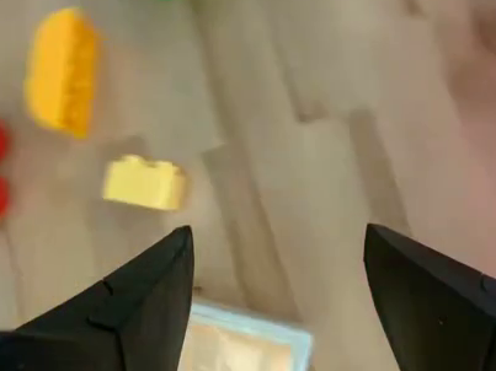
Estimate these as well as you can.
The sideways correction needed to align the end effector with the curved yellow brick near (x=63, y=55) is 11 centimeters to the left.
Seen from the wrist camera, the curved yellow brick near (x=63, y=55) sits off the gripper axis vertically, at 4 centimeters up.
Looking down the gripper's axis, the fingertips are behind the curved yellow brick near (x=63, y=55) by 12 centimeters.
